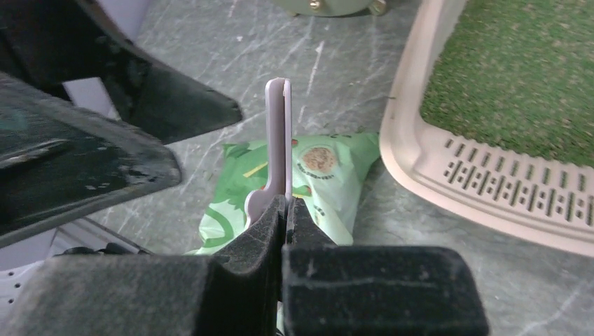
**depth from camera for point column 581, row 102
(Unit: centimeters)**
32.5 cm

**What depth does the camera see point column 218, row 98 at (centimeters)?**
18.1 cm

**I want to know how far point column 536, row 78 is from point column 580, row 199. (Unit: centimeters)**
17.2 cm

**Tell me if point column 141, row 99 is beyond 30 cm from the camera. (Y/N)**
N

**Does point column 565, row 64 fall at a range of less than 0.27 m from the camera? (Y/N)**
N

